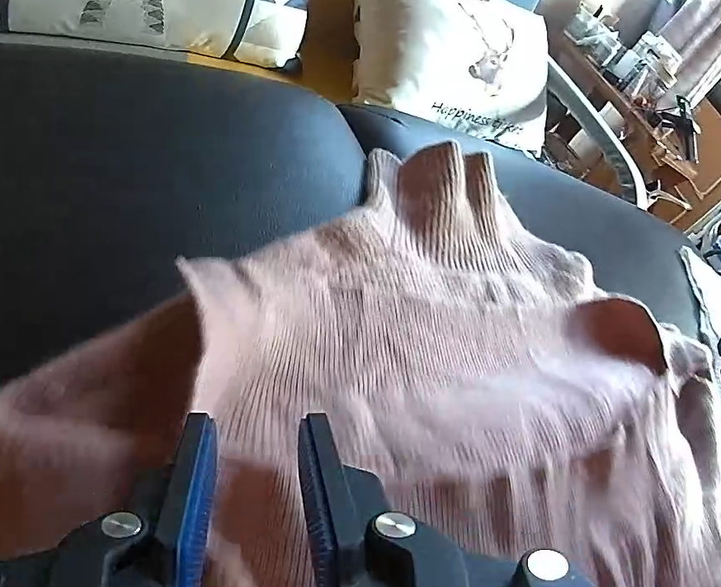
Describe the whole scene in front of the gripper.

A pink ribbed garment with a high collar is spread over a dark, smooth seat, with the two gripper jaws in front of it. Behind it are pale cushions, one printed with a deer's head. A wooden desk covered in assorted items stands in the upper right corner.

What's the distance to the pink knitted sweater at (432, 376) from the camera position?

approx. 22.4 cm

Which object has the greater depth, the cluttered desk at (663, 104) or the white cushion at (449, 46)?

the cluttered desk

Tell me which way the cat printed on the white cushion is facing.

The animal printed on the white cushion is an antlered deer, not a cat.

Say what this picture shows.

It shows a gripper over a pink ribbed garment lying on a dark seat, with cushions and a messy desk behind.

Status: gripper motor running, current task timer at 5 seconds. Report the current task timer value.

5 seconds

